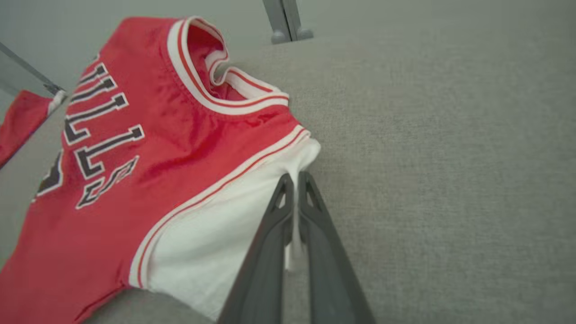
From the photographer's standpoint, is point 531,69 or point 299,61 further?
point 299,61

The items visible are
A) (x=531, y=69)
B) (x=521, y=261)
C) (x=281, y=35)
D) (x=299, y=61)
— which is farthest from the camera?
(x=281, y=35)

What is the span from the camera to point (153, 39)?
19.1 centimetres

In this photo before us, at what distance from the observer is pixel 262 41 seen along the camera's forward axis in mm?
598

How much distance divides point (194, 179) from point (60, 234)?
0.409 feet

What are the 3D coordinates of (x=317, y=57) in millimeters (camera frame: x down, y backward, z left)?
(-117, -251, -35)

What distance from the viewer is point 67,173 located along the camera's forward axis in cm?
19.3

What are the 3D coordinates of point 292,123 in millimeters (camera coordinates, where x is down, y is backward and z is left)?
(-32, -193, -5)

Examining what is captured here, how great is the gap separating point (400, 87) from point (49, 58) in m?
1.170

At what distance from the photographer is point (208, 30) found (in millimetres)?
220

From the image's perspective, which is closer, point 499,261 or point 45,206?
point 499,261

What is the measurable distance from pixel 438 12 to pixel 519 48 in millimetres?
372

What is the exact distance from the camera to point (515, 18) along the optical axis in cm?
21.3

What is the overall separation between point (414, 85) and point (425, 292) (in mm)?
161

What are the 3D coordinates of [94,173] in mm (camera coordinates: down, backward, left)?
(12, -198, 175)

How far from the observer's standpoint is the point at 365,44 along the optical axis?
242 mm

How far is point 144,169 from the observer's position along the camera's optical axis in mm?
180

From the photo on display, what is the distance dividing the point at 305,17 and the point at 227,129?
468 mm

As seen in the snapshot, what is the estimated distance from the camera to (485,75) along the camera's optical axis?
0.592 ft

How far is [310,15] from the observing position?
525mm

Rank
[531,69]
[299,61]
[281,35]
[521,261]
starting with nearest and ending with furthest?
[521,261] < [531,69] < [299,61] < [281,35]

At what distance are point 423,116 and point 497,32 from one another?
13.8 centimetres

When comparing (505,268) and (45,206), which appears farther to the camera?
(45,206)
